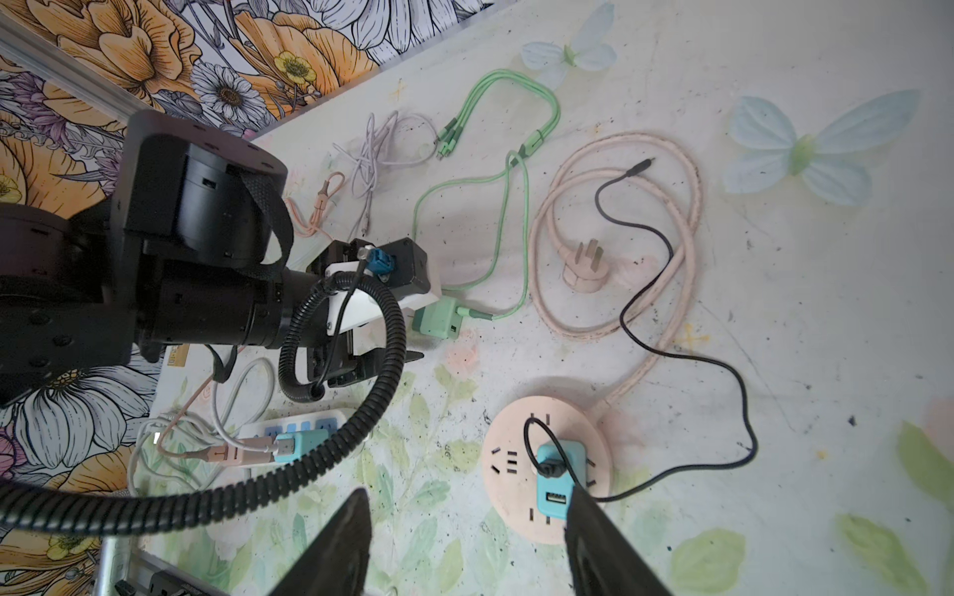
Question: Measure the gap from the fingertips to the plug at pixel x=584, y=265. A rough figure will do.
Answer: 228 mm.

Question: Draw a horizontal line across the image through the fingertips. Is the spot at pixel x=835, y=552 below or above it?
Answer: Below.

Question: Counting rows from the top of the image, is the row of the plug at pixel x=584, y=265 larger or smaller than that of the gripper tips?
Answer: Smaller.

